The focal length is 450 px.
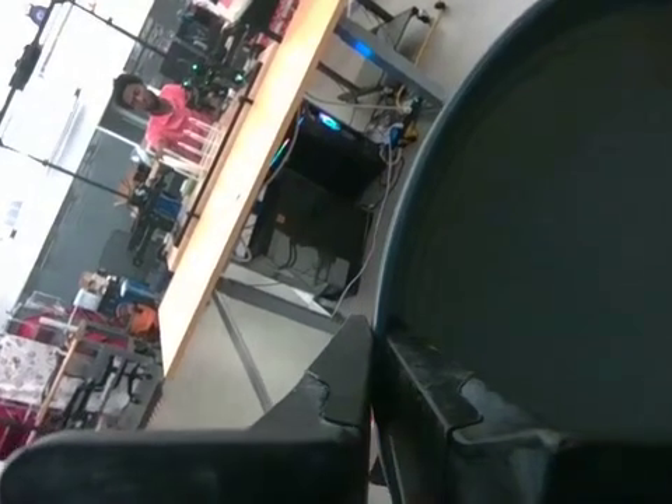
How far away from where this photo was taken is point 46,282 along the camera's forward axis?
410.5cm

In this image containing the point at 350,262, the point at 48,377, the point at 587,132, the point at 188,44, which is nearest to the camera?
the point at 587,132

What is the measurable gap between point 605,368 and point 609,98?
0.254 feet

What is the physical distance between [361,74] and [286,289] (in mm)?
1513

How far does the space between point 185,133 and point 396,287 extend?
9.421ft

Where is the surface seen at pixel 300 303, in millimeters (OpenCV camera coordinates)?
(-190, 272, 2420)

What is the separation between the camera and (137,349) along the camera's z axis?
16.197ft

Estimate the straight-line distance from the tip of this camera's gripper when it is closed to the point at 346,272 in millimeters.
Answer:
2135

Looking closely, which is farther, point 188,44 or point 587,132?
point 188,44

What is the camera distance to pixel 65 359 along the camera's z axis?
14.471 ft

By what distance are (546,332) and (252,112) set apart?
82.31 inches

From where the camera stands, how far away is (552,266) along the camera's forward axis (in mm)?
132

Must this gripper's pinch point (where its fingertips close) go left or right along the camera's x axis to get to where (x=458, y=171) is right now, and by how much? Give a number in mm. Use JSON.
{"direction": "right", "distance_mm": 21}

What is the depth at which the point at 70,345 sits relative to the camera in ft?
14.648

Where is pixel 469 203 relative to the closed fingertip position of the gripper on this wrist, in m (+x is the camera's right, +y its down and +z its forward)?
(0.026, -0.033, 0.011)

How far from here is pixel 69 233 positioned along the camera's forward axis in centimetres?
399.4

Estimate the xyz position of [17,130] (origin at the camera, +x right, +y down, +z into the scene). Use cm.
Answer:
(-246.7, -93.9, 347.5)

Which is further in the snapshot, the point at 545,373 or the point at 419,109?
the point at 419,109

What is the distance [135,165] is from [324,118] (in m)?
2.107

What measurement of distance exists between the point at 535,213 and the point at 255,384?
2.829 m

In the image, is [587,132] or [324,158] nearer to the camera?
[587,132]

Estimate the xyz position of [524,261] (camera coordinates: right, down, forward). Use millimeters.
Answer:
(54, 3, 130)

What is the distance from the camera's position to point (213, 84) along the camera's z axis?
8.828 ft

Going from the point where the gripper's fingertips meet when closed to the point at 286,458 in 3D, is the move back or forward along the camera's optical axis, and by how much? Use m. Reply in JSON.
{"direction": "back", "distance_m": 0.075}

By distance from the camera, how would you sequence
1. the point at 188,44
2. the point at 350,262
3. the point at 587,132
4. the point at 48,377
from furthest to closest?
the point at 48,377, the point at 188,44, the point at 350,262, the point at 587,132

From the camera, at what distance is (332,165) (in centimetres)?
244.3

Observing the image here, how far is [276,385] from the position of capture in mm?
2525
